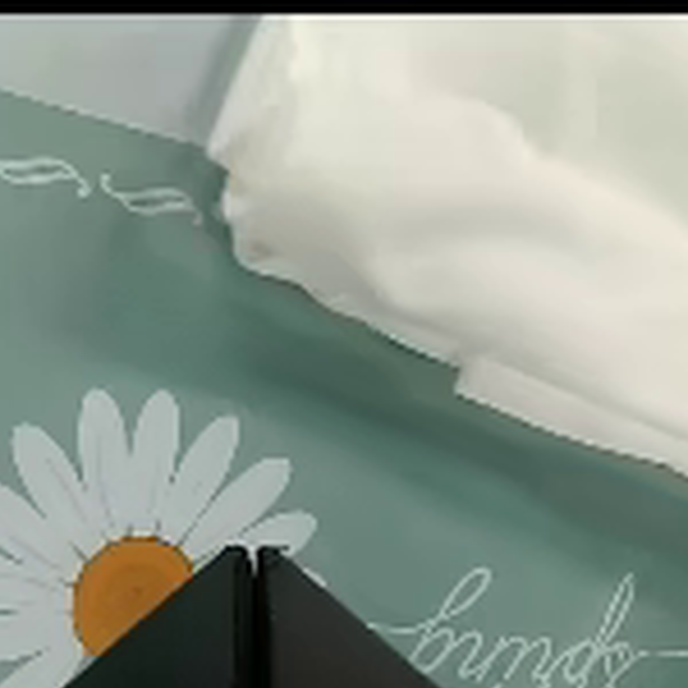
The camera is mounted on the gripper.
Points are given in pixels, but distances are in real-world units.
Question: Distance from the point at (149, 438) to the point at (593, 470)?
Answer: About 16.7 cm, straight-line.

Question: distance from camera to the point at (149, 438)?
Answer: I'd say 31.0 cm.

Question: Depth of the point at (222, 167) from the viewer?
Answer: 32.5 cm, roughly.

